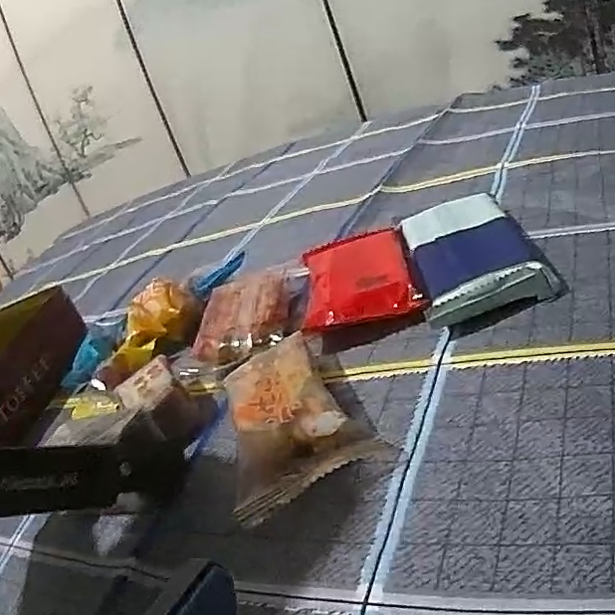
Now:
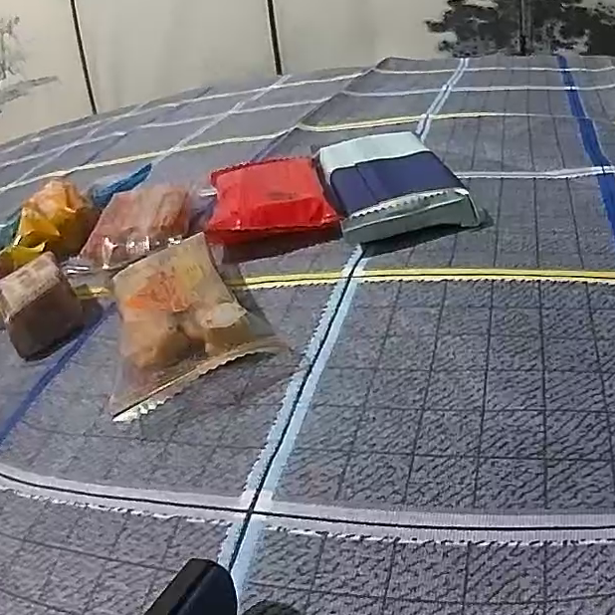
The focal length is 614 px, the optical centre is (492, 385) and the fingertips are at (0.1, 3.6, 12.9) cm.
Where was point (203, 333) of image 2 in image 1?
[310, 440]
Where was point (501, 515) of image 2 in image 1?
[574, 600]
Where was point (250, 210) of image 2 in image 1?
[341, 301]
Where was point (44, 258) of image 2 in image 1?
[157, 363]
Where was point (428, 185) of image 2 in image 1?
[504, 261]
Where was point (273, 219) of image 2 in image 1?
[364, 309]
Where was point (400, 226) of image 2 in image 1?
[481, 307]
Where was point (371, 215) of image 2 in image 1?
[452, 302]
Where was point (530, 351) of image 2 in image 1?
[602, 432]
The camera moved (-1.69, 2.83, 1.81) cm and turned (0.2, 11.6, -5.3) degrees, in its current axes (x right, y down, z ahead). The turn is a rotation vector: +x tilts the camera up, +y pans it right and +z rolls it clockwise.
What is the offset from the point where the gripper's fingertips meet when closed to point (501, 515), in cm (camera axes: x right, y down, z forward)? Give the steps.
In image 1: (574, 600)
Lens distortion: too large to triangulate
Depth by eye ≈ 13.5 cm
Right of the camera = (x - centre x) · depth / focal length = (501 - 492) · 13.5 / 614 = 0.2 cm
Down from the camera = (y - centre y) · depth / focal length = (515 - 385) · 13.5 / 614 = 2.9 cm
Offset = (right, down, depth) - fingertips = (0.2, 2.9, 13.5) - (0.1, 3.6, 12.9) = (0.1, -0.7, 0.6) cm
Between the fingers? maybe
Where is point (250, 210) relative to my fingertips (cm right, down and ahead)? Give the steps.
In image 1: (341, 301)
Lens distortion: too large to triangulate
Depth by eye ≈ 24.6 cm
Right of the camera ≈ -10.6 cm
Down from the camera ≈ -7.7 cm
Offset = (right, down, depth) - fingertips = (-10.6, -7.7, 24.6) - (0.1, 3.6, 12.9) = (-10.7, -11.3, 11.7) cm
Between the fingers? no
